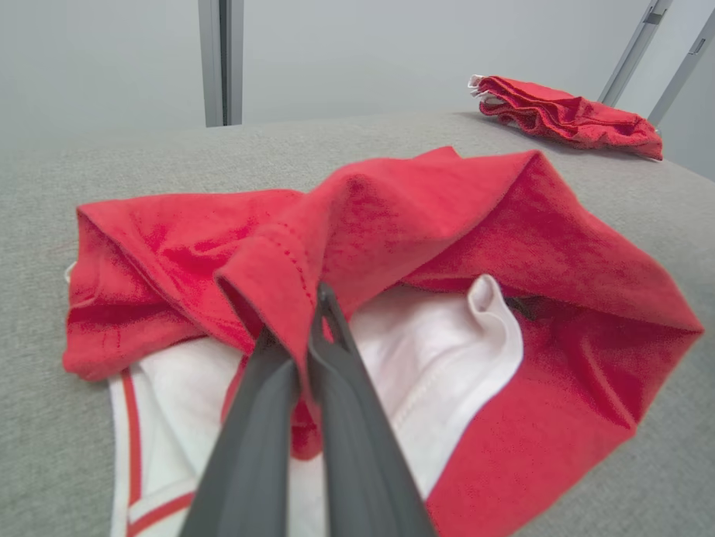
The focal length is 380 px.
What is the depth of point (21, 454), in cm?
11.8
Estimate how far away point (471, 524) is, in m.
0.118
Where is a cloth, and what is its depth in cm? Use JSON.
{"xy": [588, 125], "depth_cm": 37.6}
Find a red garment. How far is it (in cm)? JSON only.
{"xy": [430, 219], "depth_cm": 12.6}
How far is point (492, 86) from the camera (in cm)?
43.8
